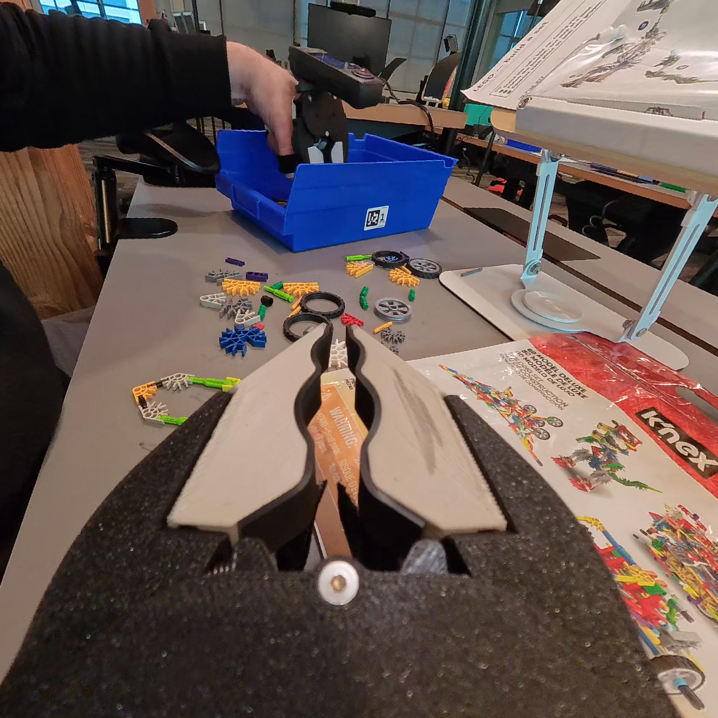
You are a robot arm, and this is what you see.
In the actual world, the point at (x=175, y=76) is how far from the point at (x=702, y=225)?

53.1 centimetres

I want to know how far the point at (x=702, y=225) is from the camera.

26.5 centimetres

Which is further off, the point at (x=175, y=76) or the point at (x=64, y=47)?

the point at (x=175, y=76)

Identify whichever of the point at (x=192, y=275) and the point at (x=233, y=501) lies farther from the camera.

the point at (x=192, y=275)

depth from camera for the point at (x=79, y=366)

23.6 centimetres

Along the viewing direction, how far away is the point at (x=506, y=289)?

42.5 centimetres

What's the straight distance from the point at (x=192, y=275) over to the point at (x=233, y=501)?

35.3 centimetres

